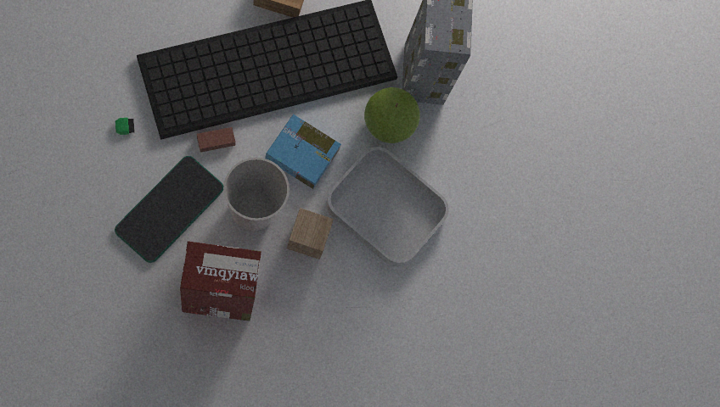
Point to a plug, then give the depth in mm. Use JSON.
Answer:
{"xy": [124, 125], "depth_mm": 1686}

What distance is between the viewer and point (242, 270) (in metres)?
1.498

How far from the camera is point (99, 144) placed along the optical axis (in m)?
1.685

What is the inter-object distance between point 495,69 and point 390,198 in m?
0.264

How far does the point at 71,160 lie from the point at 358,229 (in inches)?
16.33

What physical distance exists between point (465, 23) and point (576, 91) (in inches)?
11.21

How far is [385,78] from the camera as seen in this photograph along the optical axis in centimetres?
175.3

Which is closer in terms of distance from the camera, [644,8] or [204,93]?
[204,93]

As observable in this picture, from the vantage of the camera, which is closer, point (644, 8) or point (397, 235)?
point (397, 235)

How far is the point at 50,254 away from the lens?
163.4 cm

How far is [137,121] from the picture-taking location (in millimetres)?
1702

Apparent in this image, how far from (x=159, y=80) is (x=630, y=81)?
2.324 feet

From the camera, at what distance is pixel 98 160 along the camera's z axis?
1679mm

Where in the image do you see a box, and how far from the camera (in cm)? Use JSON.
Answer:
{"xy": [303, 151], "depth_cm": 169.3}

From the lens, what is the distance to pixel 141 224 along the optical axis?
1653 mm

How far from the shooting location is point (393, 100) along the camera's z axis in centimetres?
168.2

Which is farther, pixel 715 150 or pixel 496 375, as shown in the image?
pixel 715 150

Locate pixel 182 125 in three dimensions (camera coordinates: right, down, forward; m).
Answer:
(-0.251, -0.110, 1.694)

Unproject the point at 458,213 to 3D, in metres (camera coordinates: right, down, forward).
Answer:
(0.143, 0.014, 1.725)
